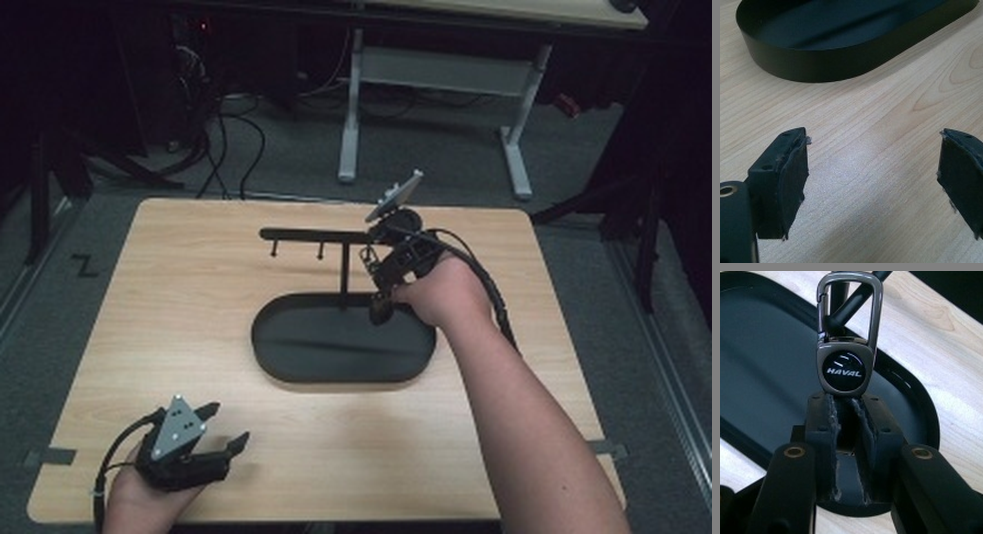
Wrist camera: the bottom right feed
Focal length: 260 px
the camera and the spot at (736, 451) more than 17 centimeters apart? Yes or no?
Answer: yes
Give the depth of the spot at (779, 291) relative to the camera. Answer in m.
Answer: approximately 0.262 meters
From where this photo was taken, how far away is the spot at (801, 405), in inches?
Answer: approximately 10.4 inches
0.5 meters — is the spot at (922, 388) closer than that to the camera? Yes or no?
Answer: yes
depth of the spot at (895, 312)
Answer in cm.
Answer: approximately 28.6 centimeters
